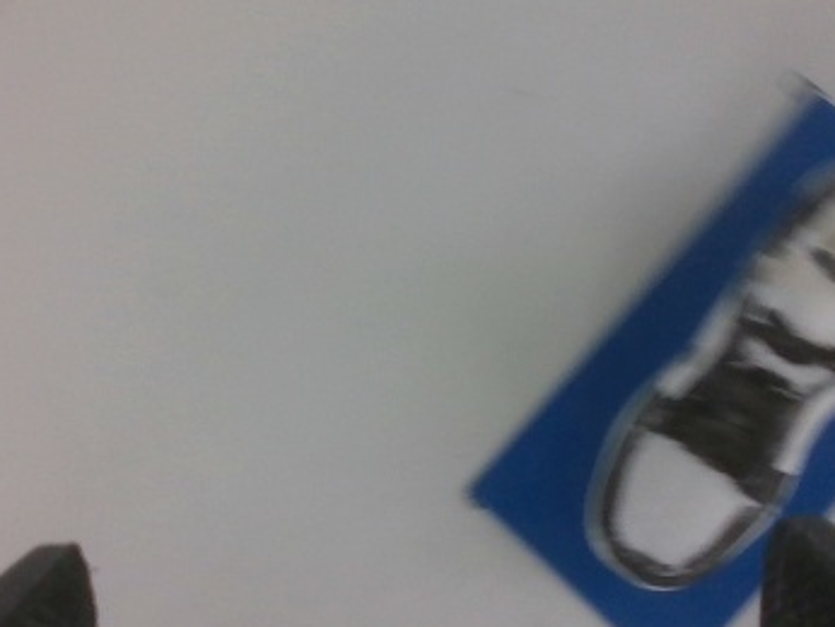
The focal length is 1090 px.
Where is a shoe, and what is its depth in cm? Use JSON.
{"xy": [754, 372], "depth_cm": 33.4}
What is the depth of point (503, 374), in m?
0.408
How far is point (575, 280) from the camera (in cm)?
40.8
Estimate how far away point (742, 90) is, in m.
0.406
